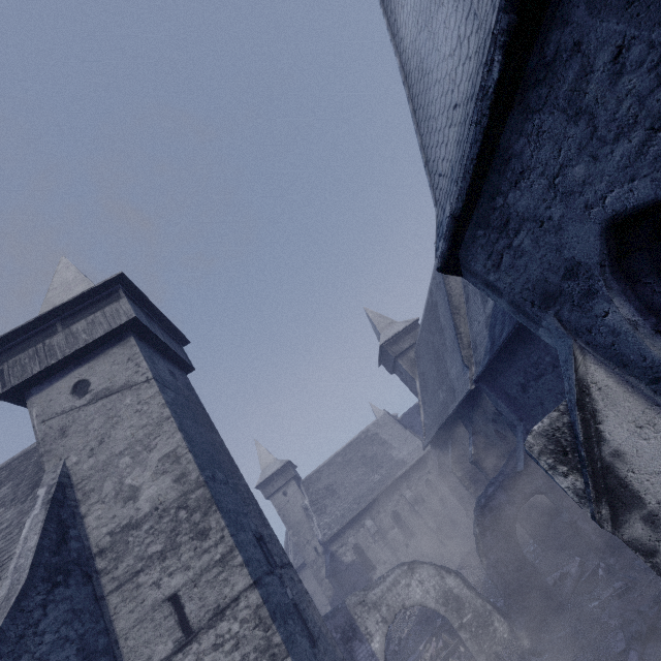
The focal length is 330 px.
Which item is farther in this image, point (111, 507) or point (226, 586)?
point (111, 507)

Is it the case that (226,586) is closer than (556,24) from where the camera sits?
No

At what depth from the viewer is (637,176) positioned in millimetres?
2115

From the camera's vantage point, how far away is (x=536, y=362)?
10.4 m

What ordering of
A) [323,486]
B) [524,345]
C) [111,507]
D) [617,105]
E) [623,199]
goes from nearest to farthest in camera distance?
[617,105] < [623,199] < [111,507] < [524,345] < [323,486]

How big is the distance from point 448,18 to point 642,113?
225 cm

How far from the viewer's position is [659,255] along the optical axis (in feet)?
8.30

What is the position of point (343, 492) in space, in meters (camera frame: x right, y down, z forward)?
(1.28, 15.97, 32.66)

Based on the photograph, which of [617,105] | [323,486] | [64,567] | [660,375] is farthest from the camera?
[323,486]

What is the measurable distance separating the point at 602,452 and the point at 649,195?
213 cm

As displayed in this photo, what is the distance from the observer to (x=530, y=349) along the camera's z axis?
10336 millimetres

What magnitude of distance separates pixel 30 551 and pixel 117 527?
145cm

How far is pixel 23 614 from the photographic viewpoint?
5023 millimetres

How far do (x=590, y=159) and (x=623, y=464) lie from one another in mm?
2508

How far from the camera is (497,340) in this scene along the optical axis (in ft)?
36.3

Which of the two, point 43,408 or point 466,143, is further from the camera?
point 43,408

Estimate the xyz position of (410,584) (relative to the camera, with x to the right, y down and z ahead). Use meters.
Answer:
(3.11, 9.85, 12.84)

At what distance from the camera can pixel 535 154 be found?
2527mm

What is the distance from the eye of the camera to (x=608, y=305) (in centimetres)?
270

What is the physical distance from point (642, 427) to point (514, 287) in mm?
1579

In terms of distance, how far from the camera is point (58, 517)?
668 cm

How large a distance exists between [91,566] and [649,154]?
10059 mm

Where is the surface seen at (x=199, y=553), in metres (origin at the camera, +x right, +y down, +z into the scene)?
(-2.63, 4.49, 6.66)
